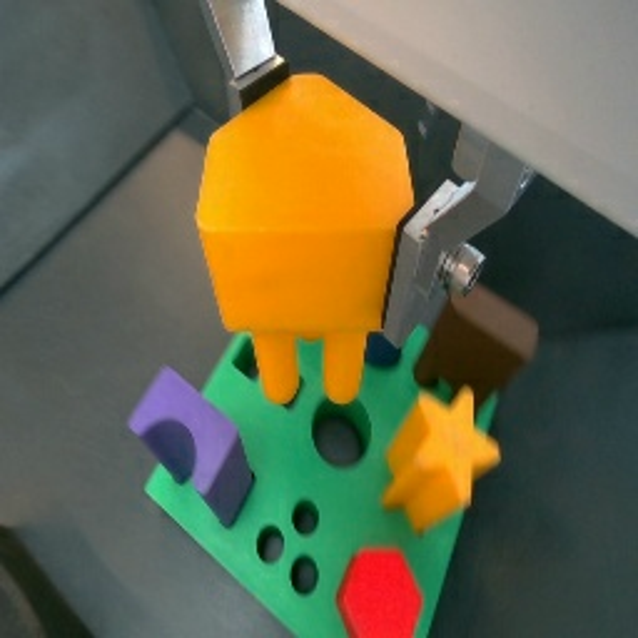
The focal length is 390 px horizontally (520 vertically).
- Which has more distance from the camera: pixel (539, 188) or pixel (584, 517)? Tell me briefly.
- Pixel (539, 188) lies farther out.
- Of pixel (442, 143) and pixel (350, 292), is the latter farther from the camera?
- No.
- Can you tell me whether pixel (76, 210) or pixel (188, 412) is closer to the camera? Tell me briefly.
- That's pixel (188, 412).
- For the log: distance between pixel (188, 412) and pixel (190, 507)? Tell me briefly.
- roughly 105 mm
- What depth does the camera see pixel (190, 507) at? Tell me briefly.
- It's about 311 mm away.
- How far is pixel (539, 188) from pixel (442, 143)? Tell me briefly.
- ~92 mm
